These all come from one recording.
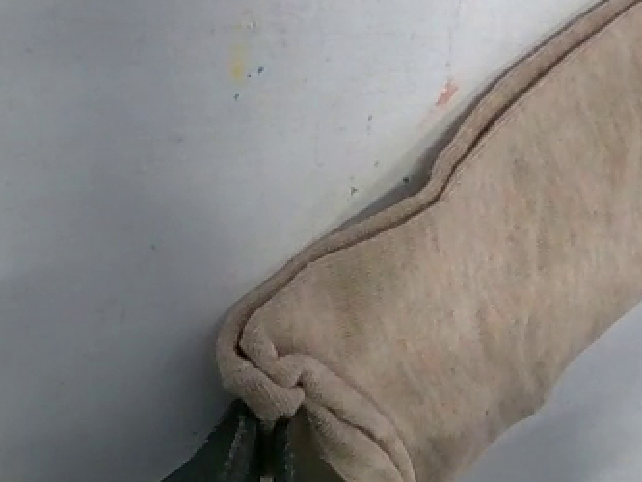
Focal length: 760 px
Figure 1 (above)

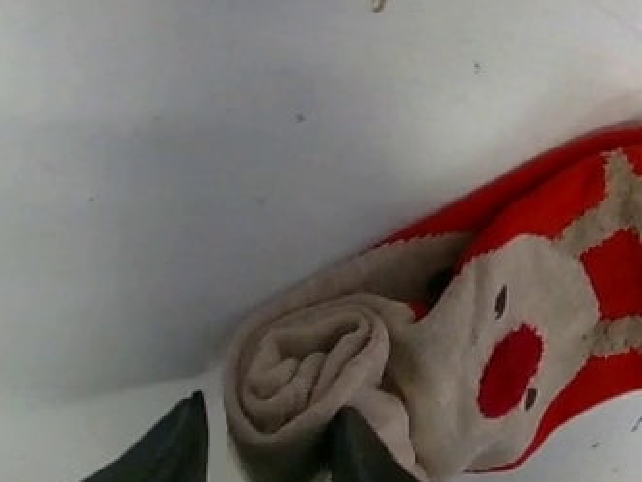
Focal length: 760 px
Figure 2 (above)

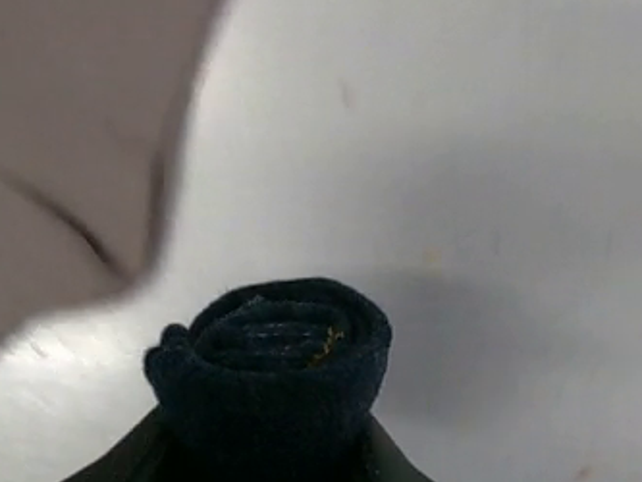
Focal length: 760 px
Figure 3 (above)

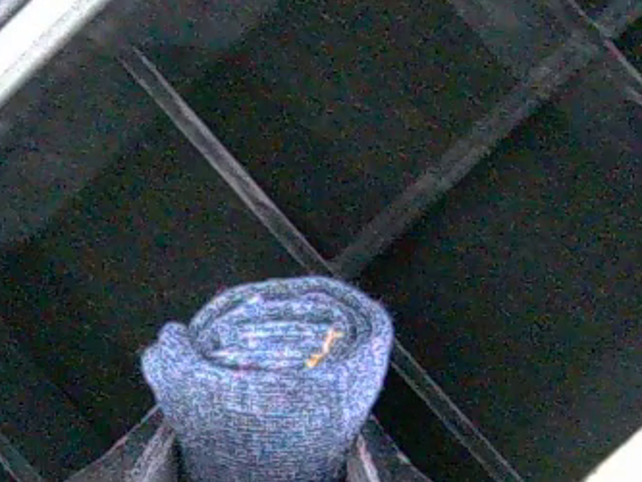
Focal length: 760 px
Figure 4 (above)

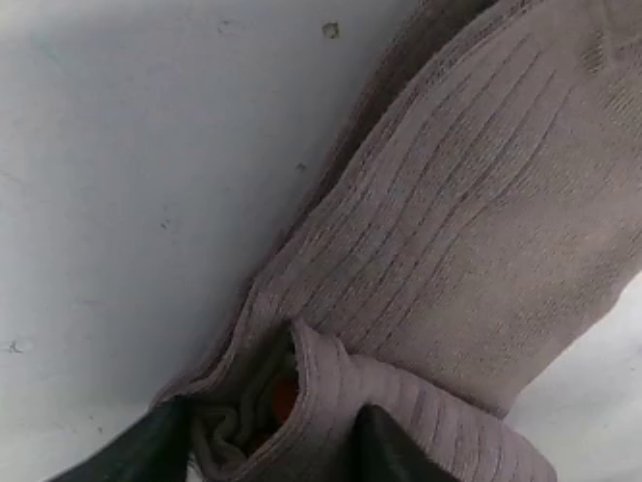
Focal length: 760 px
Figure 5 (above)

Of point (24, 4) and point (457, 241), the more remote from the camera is point (457, 241).
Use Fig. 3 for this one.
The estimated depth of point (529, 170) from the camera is 232 mm.
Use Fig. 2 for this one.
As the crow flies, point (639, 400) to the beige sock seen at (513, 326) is 91 mm.
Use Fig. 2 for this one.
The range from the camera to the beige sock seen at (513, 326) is 164 mm.
